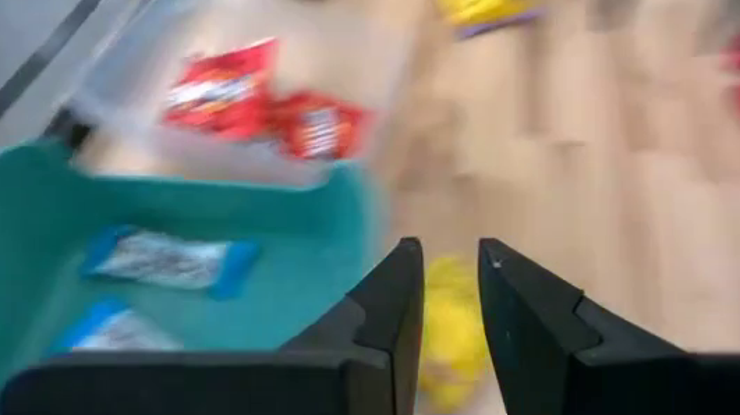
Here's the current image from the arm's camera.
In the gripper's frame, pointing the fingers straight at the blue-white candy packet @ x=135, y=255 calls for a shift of 17 centimetres to the left and 8 centimetres down.
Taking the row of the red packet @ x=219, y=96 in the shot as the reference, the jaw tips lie below it.
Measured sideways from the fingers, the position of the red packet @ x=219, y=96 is 14 centimetres to the left.
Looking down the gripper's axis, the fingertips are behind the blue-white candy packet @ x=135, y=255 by 13 centimetres.
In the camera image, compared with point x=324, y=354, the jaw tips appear higher.
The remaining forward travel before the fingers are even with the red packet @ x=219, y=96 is 20 centimetres.
